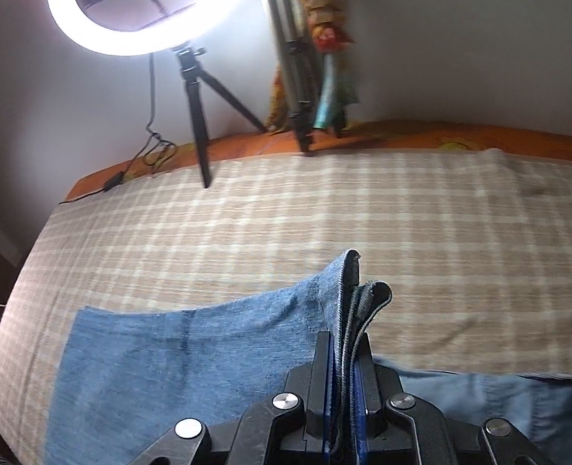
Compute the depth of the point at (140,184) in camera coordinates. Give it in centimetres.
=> 53.5 centimetres
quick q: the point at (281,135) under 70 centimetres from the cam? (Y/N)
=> Y
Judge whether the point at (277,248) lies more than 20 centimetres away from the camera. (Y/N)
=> Y
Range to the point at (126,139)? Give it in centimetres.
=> 56.6 centimetres
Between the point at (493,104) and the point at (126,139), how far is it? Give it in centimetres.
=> 67.3 centimetres
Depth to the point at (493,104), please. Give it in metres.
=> 0.381 metres
